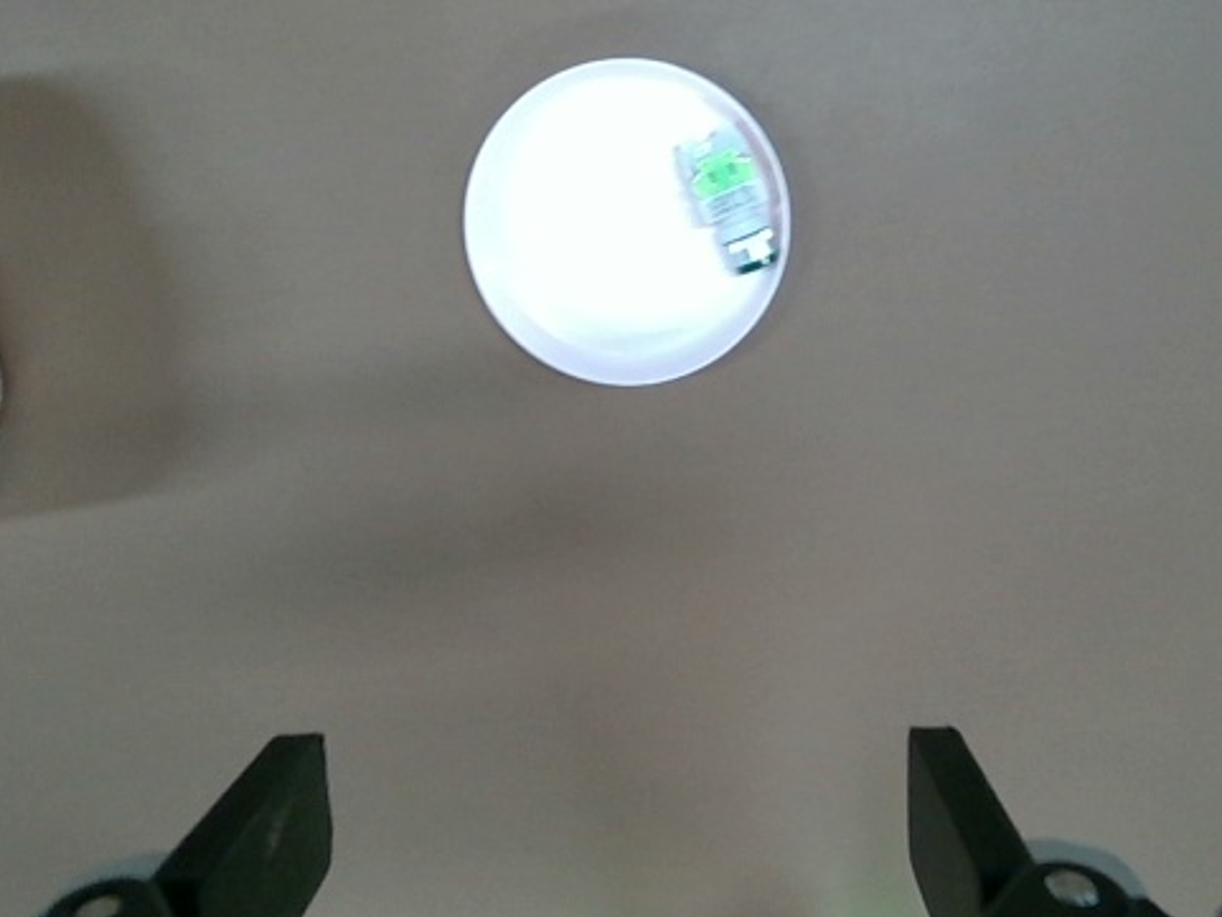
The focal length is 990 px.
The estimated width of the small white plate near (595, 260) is 18.4 centimetres.
